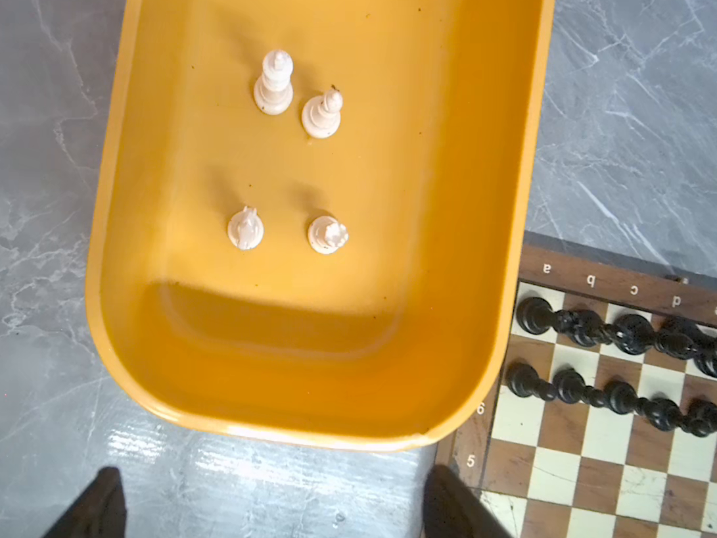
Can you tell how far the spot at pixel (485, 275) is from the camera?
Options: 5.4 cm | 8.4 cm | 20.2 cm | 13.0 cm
20.2 cm

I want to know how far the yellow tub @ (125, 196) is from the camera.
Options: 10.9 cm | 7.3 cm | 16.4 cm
16.4 cm

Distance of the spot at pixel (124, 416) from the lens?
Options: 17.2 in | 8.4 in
8.4 in

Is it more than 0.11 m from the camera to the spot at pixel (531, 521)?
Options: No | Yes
Yes

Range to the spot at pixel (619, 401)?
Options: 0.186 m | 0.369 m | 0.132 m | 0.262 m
0.262 m

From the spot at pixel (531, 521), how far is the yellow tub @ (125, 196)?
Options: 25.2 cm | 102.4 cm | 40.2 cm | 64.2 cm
25.2 cm

